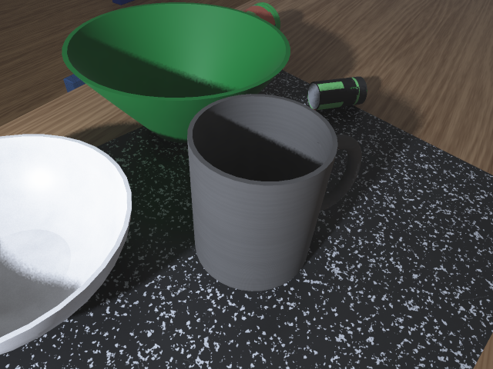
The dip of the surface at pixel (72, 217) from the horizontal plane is 35 degrees.
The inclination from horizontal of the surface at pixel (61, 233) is 9 degrees.
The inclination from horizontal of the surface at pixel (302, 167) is 90 degrees.
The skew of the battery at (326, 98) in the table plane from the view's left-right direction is 17 degrees.
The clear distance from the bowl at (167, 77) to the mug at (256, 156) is 0.028 m.
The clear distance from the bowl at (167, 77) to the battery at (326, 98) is 0.070 m.
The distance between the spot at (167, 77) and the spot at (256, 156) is 0.195 m.
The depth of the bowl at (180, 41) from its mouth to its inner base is 0.084 m.
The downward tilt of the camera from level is 44 degrees.
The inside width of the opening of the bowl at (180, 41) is 0.199 m.
